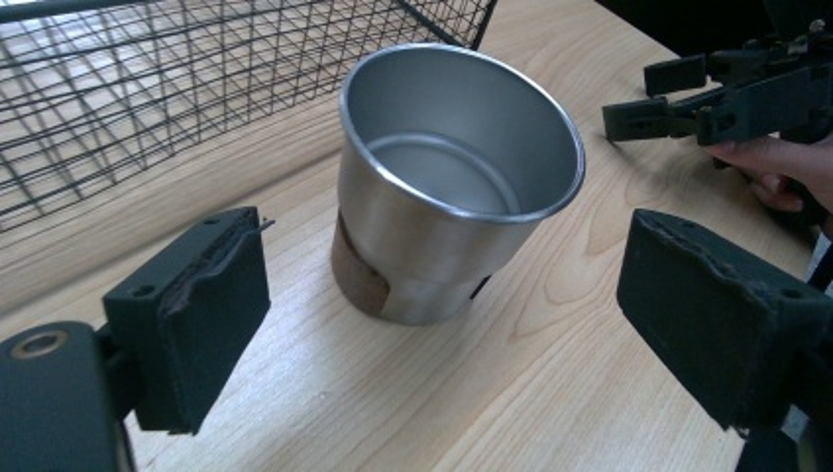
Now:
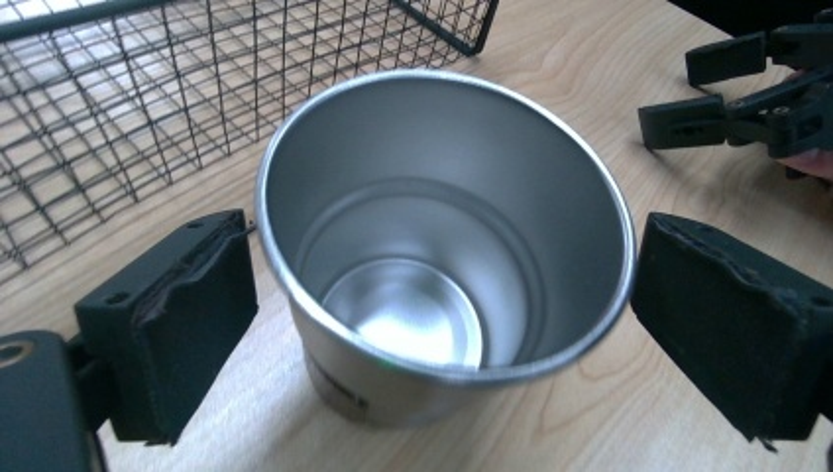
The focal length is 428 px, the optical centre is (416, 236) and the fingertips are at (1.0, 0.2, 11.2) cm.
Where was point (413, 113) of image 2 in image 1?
[432, 77]
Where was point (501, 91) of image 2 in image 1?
[499, 64]
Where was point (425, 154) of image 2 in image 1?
[437, 112]
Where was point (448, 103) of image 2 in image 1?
[460, 71]
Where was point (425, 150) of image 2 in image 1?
[438, 109]
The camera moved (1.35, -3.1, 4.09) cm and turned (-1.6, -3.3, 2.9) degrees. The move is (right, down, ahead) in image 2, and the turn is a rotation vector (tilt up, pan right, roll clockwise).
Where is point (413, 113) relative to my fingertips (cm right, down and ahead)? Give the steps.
Same point in image 1: (432, 77)
Lens distortion: small
Corrected for the turn = (432, 77) rotated by (1.6, 3.3, -2.9) degrees = (449, 61)
Disparity in y = 61 - 113 = -52 px
Pixels from centre = 61 - 236 = -175 px
Depth = (focal length * move down - pixels from centre * move ahead) / disparity = (428 * (-3.1) - (-175) * 4.09) / (-52) = (-1326.8 - (-715.75)) / (-52) = -611.05 / (-52) = 11.8 cm
Right of the camera = (x - centre x) * depth / focal length = (413 - 416) * 11.8 / 428 = -0.1 cm
Down from the camera = (y - centre y) * depth / focal length = (113 - 236) * 11.8 / 428 = -3.4 cm
From the fingertips = (right, down, depth) - fingertips = (-0.1, -3.4, 11.8) - (1.0, 0.2, 11.2) = (-1.1, -3.6, 0.6) cm
Between the fingers? no
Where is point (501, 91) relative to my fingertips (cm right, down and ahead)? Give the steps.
Same point in image 1: (499, 64)
Lens distortion: small
Corrected for the turn = (499, 64) rotated by (1.6, 3.3, -2.9) degrees = (517, 43)
Disparity in y = 43 - 91 = -48 px
Pixels from centre = 43 - 236 = -193 px
Depth = (focal length * move down - pixels from centre * move ahead) / disparity = (428 * (-3.1) - (-193) * 4.09) / (-48) = (-1326.8 - (-789.37)) / (-48) = -537.43 / (-48) = 11.2 cm
Right of the camera = (x - centre x) * depth / focal length = (501 - 416) * 11.2 / 428 = 2.2 cm
Down from the camera = (y - centre y) * depth / focal length = (91 - 236) * 11.2 / 428 = -3.8 cm
From the fingertips = (right, down, depth) - fingertips = (2.2, -3.8, 11.2) - (1.0, 0.2, 11.2) = (1.2, -4.0, 0.0) cm
Between the fingers? no
